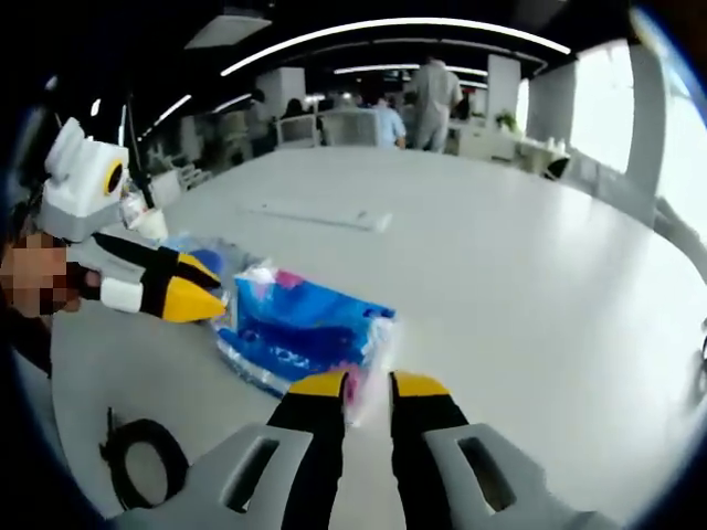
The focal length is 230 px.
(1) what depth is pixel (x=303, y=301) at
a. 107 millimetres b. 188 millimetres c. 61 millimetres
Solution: b
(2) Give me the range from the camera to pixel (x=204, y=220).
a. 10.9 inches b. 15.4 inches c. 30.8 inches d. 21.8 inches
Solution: b
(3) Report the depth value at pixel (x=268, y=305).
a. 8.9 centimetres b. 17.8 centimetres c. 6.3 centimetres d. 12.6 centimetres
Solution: b
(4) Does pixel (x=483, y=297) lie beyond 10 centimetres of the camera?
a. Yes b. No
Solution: a
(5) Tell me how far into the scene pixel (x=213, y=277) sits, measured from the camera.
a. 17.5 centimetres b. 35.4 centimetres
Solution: a
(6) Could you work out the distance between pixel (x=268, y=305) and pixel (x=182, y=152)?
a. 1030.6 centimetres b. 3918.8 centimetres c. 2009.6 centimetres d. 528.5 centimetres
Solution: d
